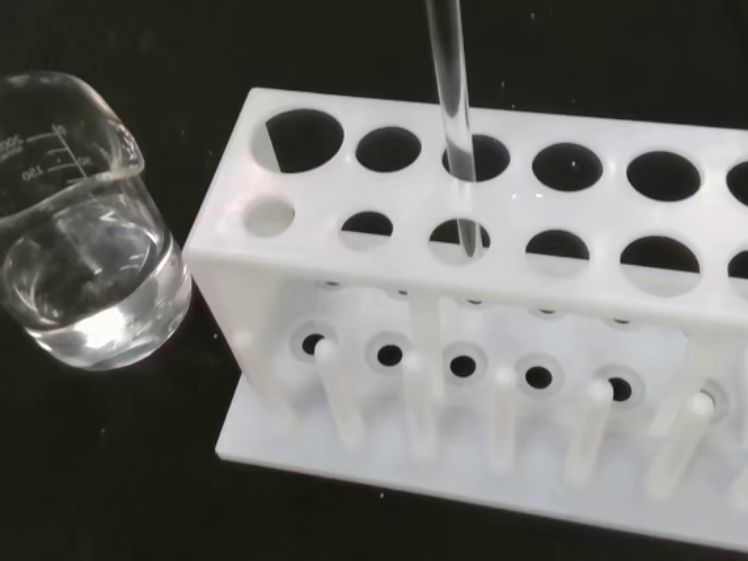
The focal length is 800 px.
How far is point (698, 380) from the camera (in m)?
0.238
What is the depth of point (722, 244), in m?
0.226
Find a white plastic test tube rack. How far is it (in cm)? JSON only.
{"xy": [609, 370], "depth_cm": 29.6}
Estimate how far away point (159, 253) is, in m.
0.301
